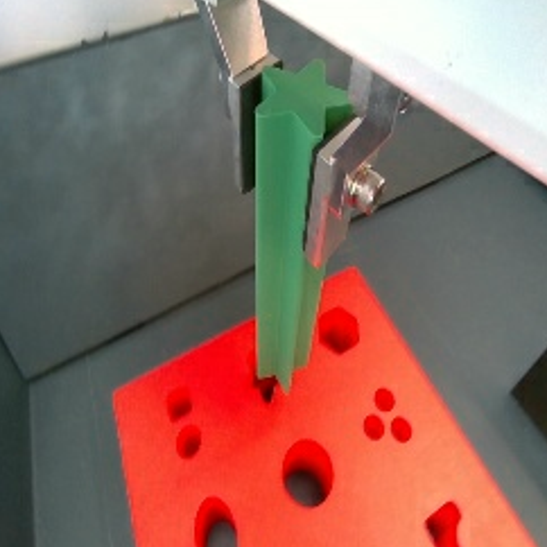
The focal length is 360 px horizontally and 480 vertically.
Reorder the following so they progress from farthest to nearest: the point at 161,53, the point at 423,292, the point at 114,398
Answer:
the point at 423,292 > the point at 161,53 > the point at 114,398

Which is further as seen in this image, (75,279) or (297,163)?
(75,279)

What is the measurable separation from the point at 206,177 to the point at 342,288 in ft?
0.548

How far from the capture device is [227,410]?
27.2 cm

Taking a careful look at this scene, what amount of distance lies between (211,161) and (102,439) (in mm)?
229

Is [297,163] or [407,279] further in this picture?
[407,279]

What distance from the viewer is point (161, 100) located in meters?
0.357

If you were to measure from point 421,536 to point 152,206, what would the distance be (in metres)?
0.314

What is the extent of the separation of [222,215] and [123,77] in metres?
0.141

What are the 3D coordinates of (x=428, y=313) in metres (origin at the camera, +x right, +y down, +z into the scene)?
(0.164, 0.032, 0.378)

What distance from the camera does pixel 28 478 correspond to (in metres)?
0.289

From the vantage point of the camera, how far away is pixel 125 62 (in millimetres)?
344

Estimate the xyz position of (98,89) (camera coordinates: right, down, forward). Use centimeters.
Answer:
(-17.0, -13.4, 33.8)

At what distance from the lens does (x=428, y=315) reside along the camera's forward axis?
37.7 centimetres

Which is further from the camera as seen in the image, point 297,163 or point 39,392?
point 39,392

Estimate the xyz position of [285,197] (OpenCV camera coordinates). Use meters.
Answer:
(0.005, -0.024, 0.147)

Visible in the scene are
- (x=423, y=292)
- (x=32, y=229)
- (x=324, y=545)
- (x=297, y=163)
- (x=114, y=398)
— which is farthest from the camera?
(x=423, y=292)

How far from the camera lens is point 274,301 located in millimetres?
192

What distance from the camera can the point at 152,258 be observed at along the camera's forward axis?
0.365 m

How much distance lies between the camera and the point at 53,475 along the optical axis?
0.967 ft

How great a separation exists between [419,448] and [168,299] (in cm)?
25.7

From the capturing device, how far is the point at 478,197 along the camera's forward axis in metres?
0.470

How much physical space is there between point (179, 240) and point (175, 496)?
7.71 inches
